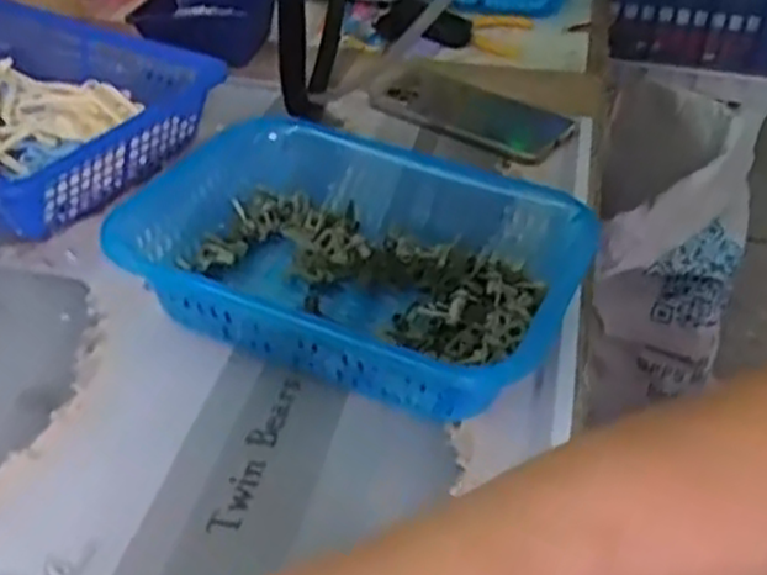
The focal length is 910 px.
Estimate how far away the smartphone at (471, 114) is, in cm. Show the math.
Opposite edges: (383, 83), (559, 146)
Physical size across the view ≈ 15.6 cm
Size in pixels = √((559 − 383)² + (146 − 83)²) = 187 px
Depth = focal length × physical size ÷ size in pixels = 910 × 15.6 ÷ 187 = 75.9 cm
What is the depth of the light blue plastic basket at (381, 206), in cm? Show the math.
Opposite edges: (111, 208), (549, 353)
Physical size across the view ≈ 27.5 cm
Size in pixels = √((549 − 111)² + (353 − 208)²) = 461 px
Depth = focal length × physical size ÷ size in pixels = 910 × 27.5 ÷ 461 = 54.3 cm
